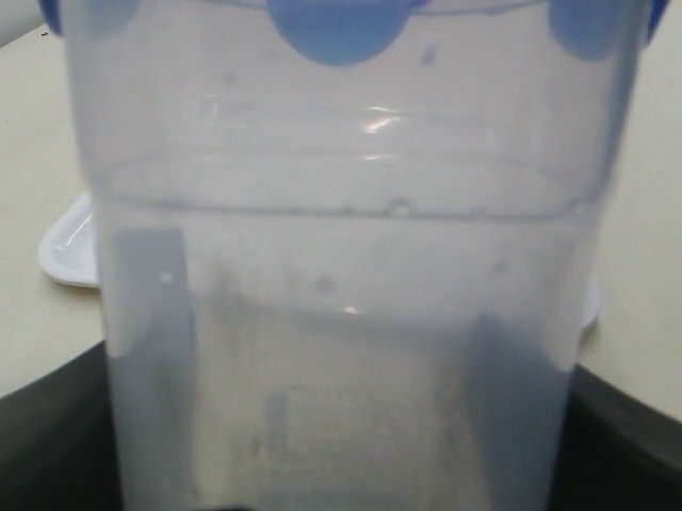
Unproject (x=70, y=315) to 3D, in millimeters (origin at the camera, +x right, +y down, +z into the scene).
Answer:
(-120, 38, 237)

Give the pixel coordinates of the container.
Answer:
(341, 267)

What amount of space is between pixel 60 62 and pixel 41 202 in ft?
0.698

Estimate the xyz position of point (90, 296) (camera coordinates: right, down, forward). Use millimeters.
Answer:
(-115, 30, 244)

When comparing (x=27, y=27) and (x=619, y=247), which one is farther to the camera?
(x=27, y=27)

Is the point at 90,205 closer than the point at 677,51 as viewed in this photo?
Yes

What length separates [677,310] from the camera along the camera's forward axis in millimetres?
231

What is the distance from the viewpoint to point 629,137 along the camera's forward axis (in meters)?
0.340

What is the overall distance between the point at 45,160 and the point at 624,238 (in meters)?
0.342

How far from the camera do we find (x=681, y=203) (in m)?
0.288

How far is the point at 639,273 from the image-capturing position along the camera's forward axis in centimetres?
24.9

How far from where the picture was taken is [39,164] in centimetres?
33.4

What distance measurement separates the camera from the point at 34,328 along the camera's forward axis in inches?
9.16

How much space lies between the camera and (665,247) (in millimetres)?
262

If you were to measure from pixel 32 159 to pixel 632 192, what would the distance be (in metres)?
0.363

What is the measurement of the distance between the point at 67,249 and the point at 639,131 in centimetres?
35.0

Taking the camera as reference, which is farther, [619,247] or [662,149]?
[662,149]

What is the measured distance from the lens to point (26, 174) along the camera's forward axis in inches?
12.84
